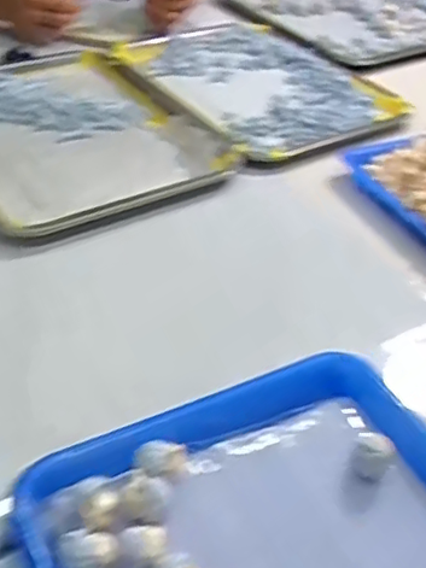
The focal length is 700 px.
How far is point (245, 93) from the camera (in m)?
0.895
